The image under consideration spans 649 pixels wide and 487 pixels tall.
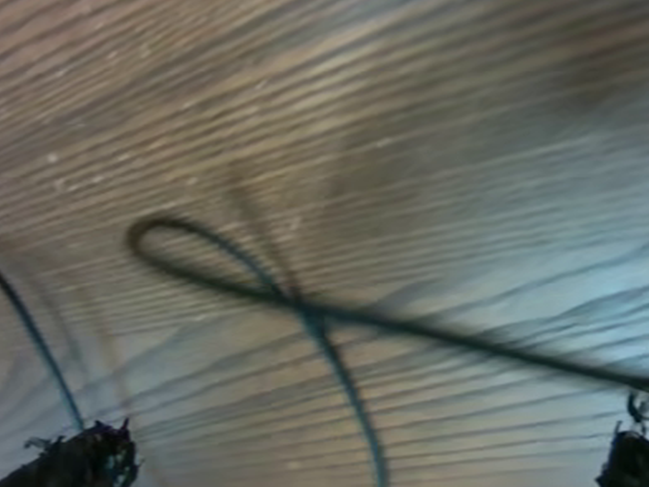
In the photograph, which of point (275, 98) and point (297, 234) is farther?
point (297, 234)

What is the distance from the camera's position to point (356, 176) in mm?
163

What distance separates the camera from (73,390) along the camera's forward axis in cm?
28.2

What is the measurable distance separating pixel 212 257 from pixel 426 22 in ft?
0.368

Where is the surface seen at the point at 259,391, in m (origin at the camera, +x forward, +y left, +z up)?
(0.229, 0.027, -0.063)

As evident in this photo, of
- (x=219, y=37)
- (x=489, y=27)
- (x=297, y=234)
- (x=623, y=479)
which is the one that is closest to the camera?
(x=623, y=479)

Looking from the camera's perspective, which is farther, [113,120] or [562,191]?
[113,120]

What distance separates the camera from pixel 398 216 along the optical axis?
164mm

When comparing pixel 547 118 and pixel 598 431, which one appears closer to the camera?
pixel 547 118

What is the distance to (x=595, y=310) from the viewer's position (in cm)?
15.3

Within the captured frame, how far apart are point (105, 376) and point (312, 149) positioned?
0.171 meters

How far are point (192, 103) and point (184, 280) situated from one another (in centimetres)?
7.2

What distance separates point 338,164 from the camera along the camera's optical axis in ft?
0.538

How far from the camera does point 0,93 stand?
203mm

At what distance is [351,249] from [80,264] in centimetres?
12.4

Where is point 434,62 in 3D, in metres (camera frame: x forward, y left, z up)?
(0.139, -0.029, 0.047)

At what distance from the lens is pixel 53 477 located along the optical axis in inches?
2.93

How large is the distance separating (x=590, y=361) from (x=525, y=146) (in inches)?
2.89

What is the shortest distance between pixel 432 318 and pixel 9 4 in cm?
17.1

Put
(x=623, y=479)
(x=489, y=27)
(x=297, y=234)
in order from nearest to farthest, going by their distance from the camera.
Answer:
(x=623, y=479) < (x=489, y=27) < (x=297, y=234)

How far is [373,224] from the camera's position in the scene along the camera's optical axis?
6.65 inches

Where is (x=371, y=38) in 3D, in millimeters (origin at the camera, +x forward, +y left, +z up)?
(143, -13, 54)

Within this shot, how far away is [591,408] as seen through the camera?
169 mm
